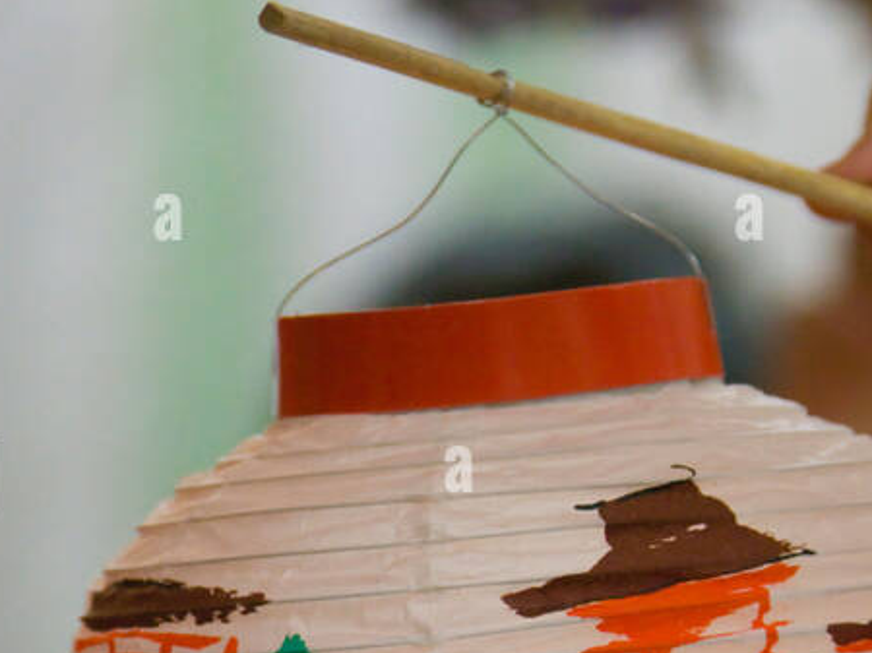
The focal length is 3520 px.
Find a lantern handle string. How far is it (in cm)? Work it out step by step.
Position in the image: (448, 171)
Opposite edges: (281, 297), (679, 237)
Span in pixels = √((679 − 281)² + (297 − 237)²) = 402 px
Actual span ≈ 9.4 cm
Distance = focal length × actual span ÷ span in pixels = 3520 × 9.4 ÷ 402 = 82.3 cm
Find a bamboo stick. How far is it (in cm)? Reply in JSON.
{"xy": [609, 121], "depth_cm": 82.8}
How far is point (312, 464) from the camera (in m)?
0.789
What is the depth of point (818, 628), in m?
0.773
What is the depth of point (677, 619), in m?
0.761
